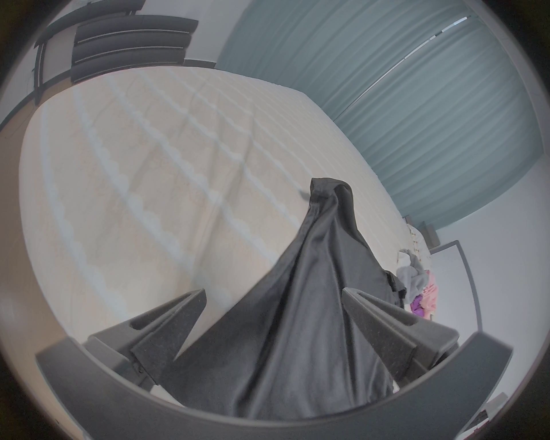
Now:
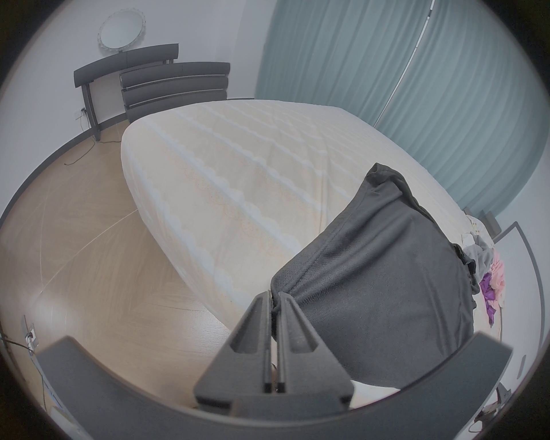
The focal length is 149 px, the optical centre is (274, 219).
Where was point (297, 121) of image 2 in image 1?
[227, 102]
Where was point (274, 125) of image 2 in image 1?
[184, 108]
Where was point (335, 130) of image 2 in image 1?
[279, 120]
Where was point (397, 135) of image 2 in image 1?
[355, 134]
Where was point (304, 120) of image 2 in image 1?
[240, 101]
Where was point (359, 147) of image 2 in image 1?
[302, 147]
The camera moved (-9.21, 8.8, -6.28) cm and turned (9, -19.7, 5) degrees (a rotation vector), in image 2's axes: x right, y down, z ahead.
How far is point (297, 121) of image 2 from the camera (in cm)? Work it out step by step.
In image 1: (227, 102)
Lens distortion: too large to triangulate
Depth by eye ≈ 40.6 cm
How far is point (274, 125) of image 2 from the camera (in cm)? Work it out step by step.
In image 1: (184, 108)
Lens distortion: too large to triangulate
Depth by eye ≈ 33.4 cm
